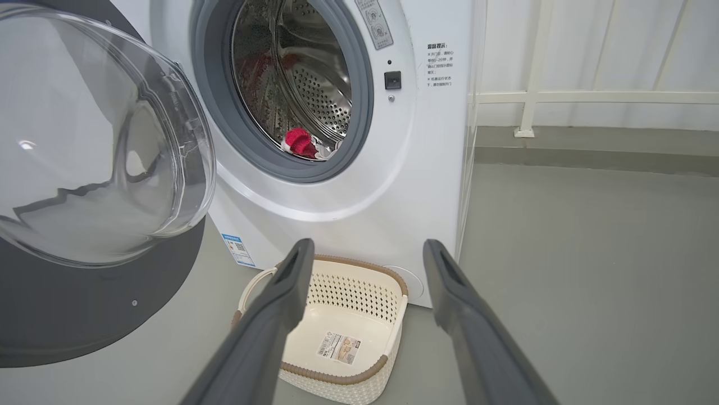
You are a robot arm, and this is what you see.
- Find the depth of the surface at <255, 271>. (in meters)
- Estimated at 0.835m.
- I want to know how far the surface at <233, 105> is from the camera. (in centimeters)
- 55.7cm or so.
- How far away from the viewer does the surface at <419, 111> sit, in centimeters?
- 36.9cm, roughly.
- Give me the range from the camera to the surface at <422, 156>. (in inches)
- Looks like 15.9in.
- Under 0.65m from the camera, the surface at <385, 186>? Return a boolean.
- True
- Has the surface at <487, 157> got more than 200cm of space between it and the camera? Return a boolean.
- False
